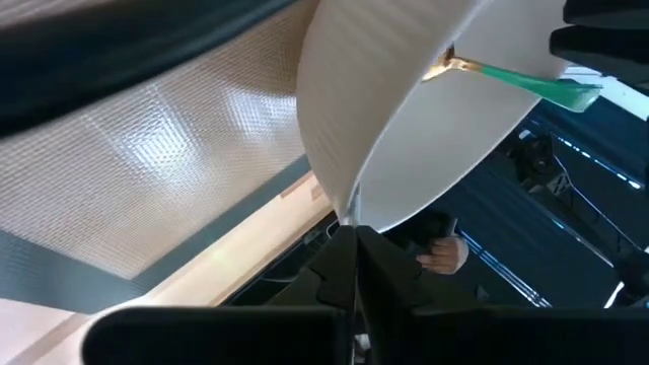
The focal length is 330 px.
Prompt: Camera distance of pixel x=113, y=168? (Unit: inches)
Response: 4.6 inches

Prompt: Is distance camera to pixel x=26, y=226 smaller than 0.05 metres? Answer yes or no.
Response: no

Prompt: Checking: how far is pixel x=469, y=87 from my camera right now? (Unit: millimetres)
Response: 183 millimetres

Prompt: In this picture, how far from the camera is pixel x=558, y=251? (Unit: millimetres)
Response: 1684 millimetres

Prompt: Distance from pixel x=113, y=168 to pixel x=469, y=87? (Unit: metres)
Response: 0.176 metres

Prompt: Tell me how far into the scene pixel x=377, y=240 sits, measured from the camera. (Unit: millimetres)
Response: 93 millimetres

